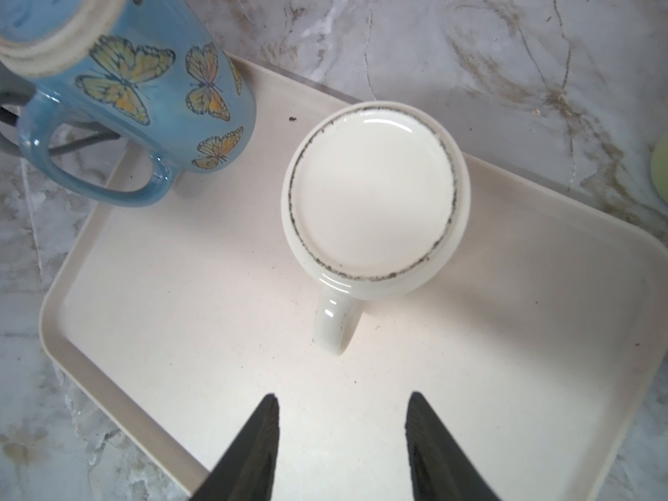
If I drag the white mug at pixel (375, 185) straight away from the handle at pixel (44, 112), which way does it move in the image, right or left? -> Right
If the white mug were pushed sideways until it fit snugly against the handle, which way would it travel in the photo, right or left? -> Left
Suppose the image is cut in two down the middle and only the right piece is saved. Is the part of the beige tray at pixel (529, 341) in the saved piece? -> Yes
